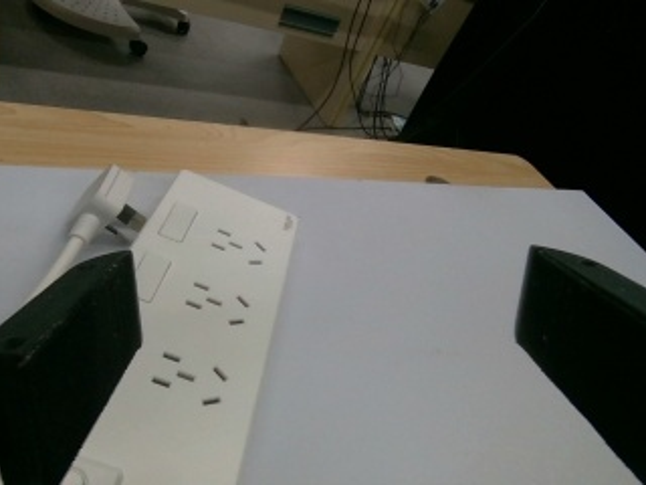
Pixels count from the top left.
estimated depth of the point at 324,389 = 24.8 cm
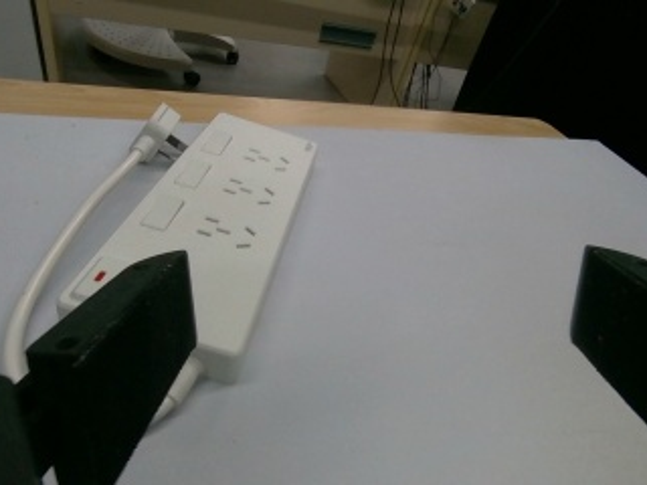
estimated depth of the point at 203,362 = 20.7 cm
